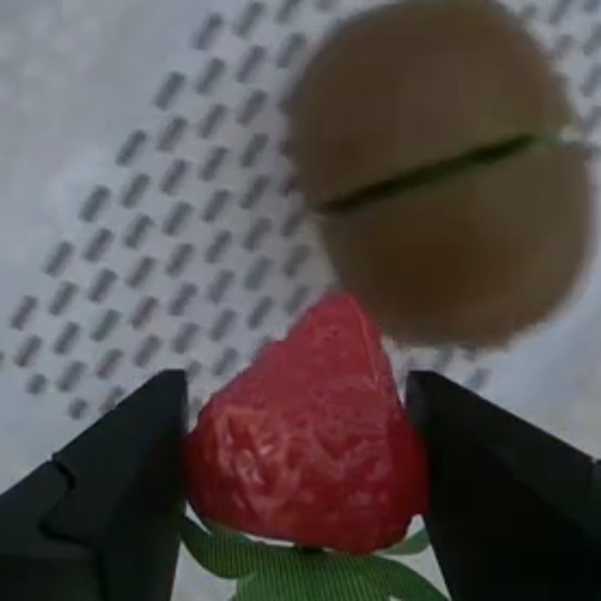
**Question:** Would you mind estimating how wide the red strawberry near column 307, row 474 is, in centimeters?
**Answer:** 2.8 cm.

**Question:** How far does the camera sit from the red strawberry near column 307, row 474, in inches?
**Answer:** 3.5 in.

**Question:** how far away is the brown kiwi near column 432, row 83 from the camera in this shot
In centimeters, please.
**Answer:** 12.0 cm.

